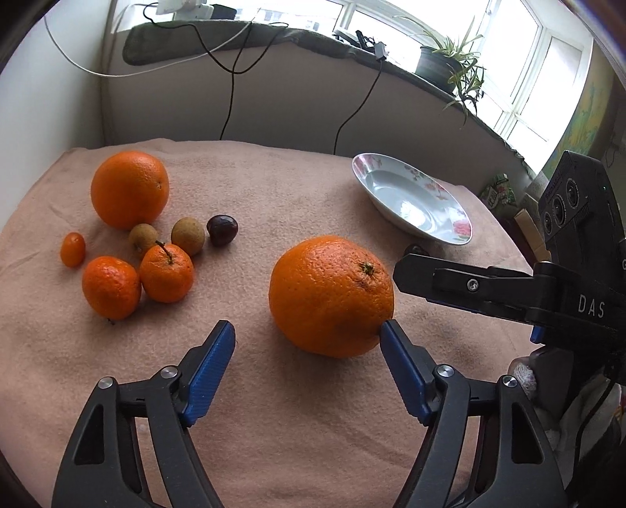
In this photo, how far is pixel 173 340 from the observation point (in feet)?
0.388

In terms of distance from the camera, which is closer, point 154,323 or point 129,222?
point 154,323

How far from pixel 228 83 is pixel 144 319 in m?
0.401

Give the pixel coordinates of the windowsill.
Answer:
(313, 43)

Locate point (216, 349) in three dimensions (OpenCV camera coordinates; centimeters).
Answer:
(-4.0, 3.8, 9.3)

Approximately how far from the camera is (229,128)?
0.387 m

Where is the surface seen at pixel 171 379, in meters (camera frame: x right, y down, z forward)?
(-0.049, 0.043, 0.068)

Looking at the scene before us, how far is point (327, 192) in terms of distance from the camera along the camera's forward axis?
264mm

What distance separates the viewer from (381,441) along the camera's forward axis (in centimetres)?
10.8

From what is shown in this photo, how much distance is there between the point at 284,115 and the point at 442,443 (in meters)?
0.488

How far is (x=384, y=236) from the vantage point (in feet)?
0.794

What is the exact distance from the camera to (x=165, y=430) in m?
0.046

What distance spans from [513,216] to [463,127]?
0.470m

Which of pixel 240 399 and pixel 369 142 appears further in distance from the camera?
pixel 369 142

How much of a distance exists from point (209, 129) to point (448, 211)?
432 mm

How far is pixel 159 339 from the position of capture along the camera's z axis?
0.116 m

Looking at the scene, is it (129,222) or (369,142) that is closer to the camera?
(129,222)

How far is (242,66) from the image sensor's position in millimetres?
303
